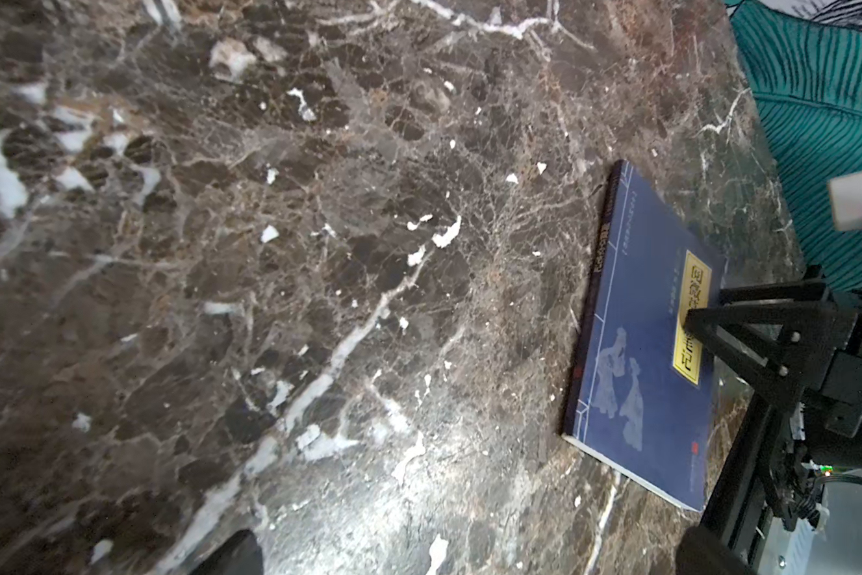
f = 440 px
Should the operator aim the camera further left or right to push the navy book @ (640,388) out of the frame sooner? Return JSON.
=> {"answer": "left"}
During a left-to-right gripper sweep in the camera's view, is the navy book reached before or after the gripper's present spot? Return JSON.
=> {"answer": "after"}
